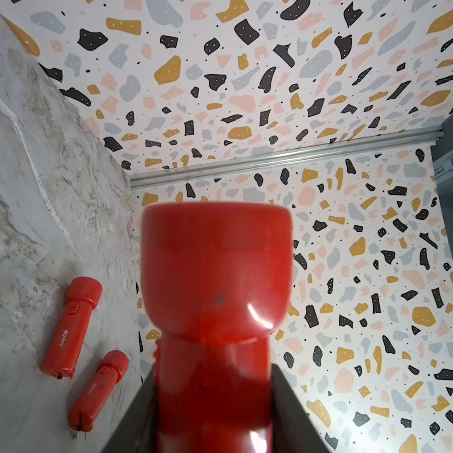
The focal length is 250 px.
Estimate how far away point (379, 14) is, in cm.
42.0
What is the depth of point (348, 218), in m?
0.774
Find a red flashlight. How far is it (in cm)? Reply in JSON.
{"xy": [85, 288], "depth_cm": 36.4}
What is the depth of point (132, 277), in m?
0.653
